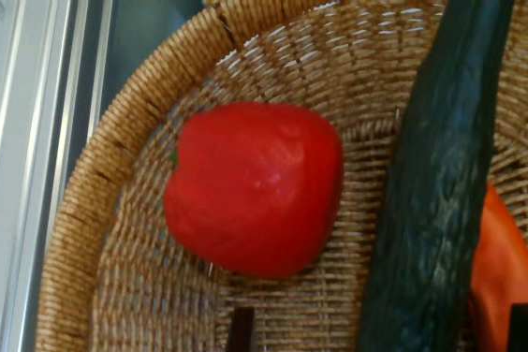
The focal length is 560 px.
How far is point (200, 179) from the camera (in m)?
0.214
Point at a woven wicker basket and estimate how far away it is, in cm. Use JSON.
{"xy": [130, 304], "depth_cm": 25.3}
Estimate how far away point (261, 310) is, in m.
0.266
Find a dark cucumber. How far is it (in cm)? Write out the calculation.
Location: (430, 215)
Edge pixels: (384, 197), (480, 217)
Size in pixels = √((480 − 384)² + (217 − 197)²) = 98 px
Physical size ≈ 3.2 cm
Depth = focal length × physical size / size in pixels = 560 × 3.2 / 98 = 18.3 cm
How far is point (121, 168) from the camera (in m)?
0.245
